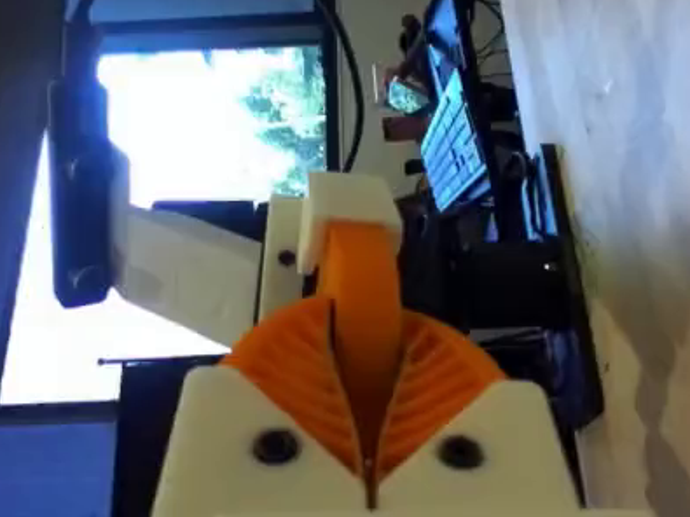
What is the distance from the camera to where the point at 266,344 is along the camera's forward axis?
6.63 inches

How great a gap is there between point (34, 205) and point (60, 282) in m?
2.389

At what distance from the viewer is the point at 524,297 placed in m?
0.430

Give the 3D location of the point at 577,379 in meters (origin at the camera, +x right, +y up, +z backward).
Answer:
(0.150, -0.078, -0.407)

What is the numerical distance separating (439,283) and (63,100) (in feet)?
0.797

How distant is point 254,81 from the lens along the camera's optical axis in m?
2.778

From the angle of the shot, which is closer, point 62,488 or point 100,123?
point 100,123

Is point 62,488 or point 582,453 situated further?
point 62,488

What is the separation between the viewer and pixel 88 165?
0.341 meters

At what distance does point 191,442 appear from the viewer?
0.132 meters

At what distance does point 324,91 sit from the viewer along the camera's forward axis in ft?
8.919

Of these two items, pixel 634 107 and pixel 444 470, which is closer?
pixel 444 470

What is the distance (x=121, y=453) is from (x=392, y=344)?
1866 millimetres

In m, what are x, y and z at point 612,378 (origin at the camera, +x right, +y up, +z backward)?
(0.157, -0.071, -0.372)

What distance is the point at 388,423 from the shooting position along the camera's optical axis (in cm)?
15.6

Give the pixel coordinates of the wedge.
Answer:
(360,287)

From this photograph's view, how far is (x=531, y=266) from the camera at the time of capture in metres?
0.431

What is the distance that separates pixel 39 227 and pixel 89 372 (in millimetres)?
612
